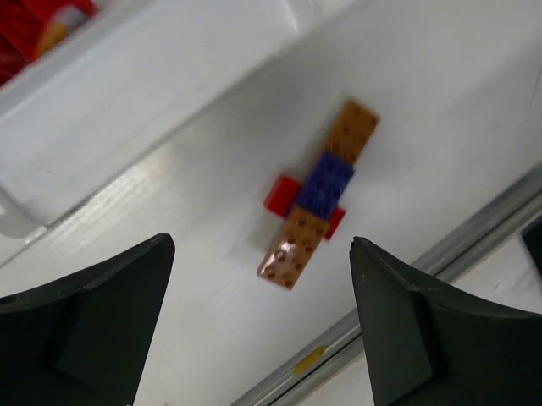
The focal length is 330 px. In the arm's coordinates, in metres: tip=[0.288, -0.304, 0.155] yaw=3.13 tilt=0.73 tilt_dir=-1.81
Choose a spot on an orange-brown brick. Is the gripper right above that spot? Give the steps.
Orange-brown brick: pixel (303, 230)
Spot straight below the gripper: (233, 198)
Offset right in the picture ≈ 0.051 m
Offset up in the picture ≈ -0.021 m
Picture right, in the arm's axes = (cos(yaw), sin(yaw)) = (cos(3.13), sin(3.13)) = (-1.000, 0.012)
Picture up, in the arm's axes = (-sin(yaw), cos(yaw)) = (-0.012, -1.000)
Move = offset right · picture right + offset up · picture up = 0.051 · (-1.000, 0.012) + (-0.021) · (-0.012, -1.000) = (-0.051, 0.022) m
New position = tip + move = (0.288, -0.304) + (-0.051, 0.022) = (0.237, -0.282) m
Distance to move = √((-0.051)² + 0.022²) = 0.056 m
Lined up (within 0.02 m)? 0.056 ≥ 0.02, so no
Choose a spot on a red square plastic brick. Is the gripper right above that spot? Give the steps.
Red square plastic brick: pixel (21, 27)
Spot straight below the gripper: (233, 198)
Offset right in the picture ≈ -0.124 m
Offset up in the picture ≈ 0.110 m
Picture right, in the arm's axes = (cos(yaw), sin(yaw)) = (cos(3.13), sin(3.13)) = (-1.000, 0.012)
Picture up, in the arm's axes = (-sin(yaw), cos(yaw)) = (-0.012, -1.000)
Move = offset right · picture right + offset up · picture up = -0.124 · (-1.000, 0.012) + 0.110 · (-0.012, -1.000) = (0.123, -0.111) m
New position = tip + move = (0.288, -0.304) + (0.123, -0.111) = (0.411, -0.415) m
Distance to move = √(0.123² + (-0.111)²) = 0.166 m
Lined up (within 0.02 m)? 0.166 ≥ 0.02, so no
